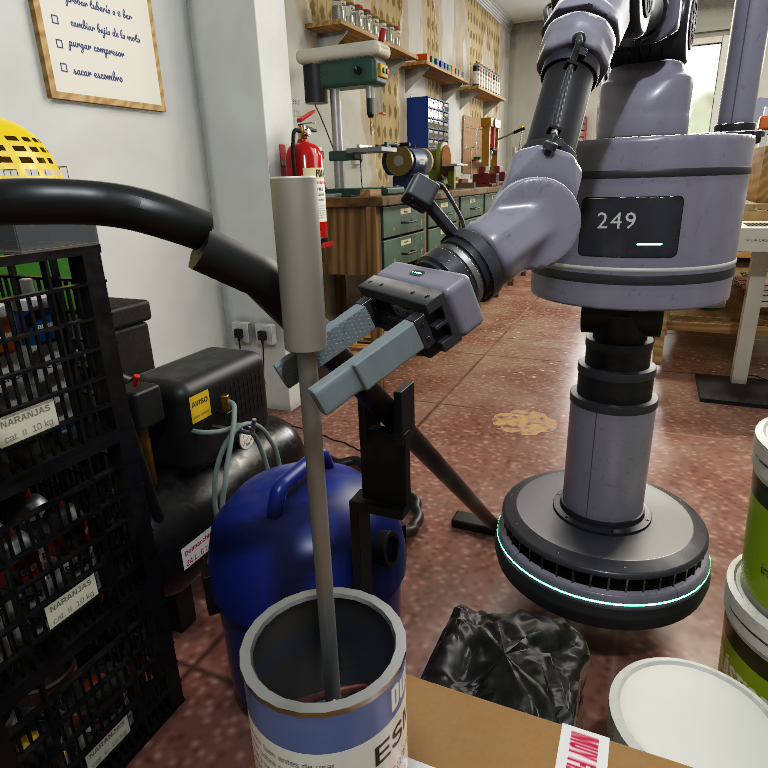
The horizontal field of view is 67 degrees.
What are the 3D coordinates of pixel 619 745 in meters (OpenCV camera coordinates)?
(0.255, 0.392, 0.630)

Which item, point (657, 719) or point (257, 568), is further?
point (257, 568)

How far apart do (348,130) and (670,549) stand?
2.967 metres

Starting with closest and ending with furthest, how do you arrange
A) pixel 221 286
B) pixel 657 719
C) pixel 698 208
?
pixel 657 719, pixel 698 208, pixel 221 286

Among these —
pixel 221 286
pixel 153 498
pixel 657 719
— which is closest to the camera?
pixel 657 719

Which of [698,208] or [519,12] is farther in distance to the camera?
[519,12]

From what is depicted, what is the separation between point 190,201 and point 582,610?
1989 mm

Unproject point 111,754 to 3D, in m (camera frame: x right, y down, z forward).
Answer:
(-0.457, 0.621, 0.973)

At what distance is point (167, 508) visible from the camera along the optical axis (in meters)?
1.193

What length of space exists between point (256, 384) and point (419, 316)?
1024 millimetres

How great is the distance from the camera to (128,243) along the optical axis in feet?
6.622

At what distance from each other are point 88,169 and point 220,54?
2.298 ft

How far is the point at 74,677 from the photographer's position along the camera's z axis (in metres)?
0.892

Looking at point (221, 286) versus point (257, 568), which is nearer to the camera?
point (257, 568)

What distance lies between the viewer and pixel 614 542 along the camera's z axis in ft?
3.694

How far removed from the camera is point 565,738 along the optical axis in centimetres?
63.8

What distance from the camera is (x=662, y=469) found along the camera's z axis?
195.4cm

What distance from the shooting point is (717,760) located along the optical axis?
70.4 centimetres

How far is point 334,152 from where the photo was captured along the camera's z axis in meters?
2.767

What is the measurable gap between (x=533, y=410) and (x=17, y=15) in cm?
218.0

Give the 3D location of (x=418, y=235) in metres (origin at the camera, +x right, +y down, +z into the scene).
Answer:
(0.176, -0.759, 2.969)

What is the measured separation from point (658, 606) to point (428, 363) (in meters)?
2.172

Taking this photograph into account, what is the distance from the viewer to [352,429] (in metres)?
2.346
